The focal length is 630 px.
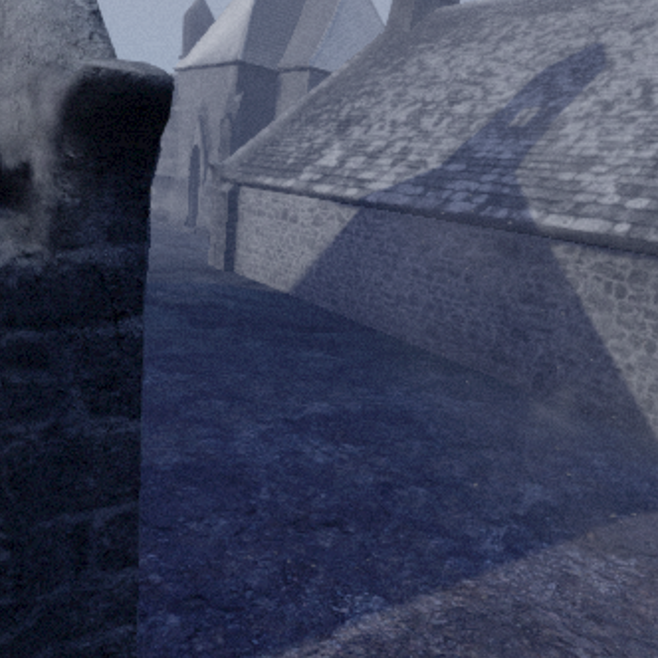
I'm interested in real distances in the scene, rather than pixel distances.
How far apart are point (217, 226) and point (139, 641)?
61.1 feet

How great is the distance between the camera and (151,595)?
4.48 meters

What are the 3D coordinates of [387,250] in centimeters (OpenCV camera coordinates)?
(136, -169, 1493)

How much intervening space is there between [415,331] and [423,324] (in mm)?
307

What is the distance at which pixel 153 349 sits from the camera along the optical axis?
1104 cm

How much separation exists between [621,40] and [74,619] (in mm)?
15929

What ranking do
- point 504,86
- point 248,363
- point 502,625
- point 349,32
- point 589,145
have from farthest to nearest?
point 349,32, point 504,86, point 589,145, point 248,363, point 502,625

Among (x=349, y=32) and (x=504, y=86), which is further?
(x=349, y=32)

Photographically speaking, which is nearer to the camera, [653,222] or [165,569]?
[165,569]

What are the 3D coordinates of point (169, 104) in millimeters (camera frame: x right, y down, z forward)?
(-630, -870, 2708)

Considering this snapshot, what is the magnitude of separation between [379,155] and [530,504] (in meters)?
11.8

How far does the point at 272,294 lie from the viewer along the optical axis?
18.3 m

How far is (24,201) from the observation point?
9.02 ft

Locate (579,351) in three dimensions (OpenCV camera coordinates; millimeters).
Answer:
(4250, 436, 10630)

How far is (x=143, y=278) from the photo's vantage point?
9.86 feet

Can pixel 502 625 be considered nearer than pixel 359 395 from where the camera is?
Yes

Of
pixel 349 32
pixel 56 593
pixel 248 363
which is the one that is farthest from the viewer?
pixel 349 32

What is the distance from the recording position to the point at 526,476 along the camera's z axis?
7.53 metres

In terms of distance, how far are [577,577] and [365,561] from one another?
1.94m

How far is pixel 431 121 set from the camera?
54.5 ft

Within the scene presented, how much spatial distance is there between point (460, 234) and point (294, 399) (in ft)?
18.4

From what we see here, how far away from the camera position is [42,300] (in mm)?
2745

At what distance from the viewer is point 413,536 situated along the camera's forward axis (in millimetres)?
5778
